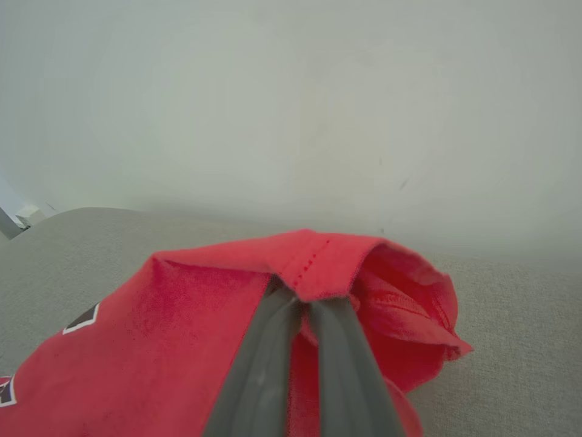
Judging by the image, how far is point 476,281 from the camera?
250 mm

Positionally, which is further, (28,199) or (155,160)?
(28,199)

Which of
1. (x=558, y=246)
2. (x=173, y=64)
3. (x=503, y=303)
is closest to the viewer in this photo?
(x=503, y=303)

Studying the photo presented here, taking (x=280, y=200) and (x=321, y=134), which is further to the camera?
(x=280, y=200)

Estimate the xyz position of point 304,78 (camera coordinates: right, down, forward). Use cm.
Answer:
(1.7, -16.9, 35.7)

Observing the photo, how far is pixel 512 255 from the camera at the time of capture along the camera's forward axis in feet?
1.253

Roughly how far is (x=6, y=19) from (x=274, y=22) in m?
0.510

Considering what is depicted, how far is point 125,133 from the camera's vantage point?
545mm

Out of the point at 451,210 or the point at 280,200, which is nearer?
the point at 451,210

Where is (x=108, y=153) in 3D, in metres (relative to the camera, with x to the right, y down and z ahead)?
(-0.351, -0.125, 0.597)

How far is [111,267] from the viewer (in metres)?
0.318

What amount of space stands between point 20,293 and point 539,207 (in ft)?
1.886

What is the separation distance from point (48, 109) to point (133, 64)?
0.281m

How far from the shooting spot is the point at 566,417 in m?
0.156

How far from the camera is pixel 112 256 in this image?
1.097 feet

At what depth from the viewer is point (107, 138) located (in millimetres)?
572

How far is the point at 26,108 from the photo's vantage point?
2.045 ft

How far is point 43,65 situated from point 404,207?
0.659 metres

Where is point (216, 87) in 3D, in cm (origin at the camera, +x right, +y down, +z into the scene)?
(-10.1, -18.0, 41.3)

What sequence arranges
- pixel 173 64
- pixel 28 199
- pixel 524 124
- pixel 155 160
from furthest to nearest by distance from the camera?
pixel 28 199, pixel 155 160, pixel 173 64, pixel 524 124

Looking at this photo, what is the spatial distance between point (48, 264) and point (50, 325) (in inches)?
4.02

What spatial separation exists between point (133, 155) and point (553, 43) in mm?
623

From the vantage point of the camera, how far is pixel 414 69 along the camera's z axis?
303 millimetres
